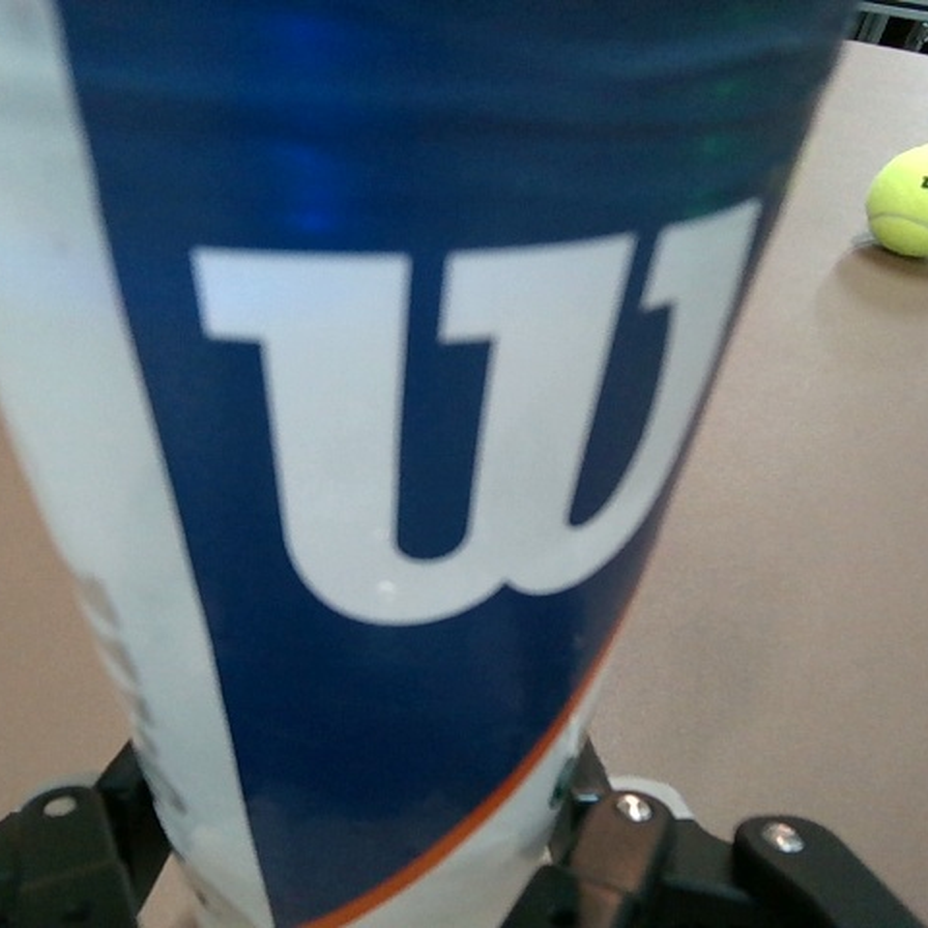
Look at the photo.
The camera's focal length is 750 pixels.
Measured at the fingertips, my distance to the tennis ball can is 13 centimeters.
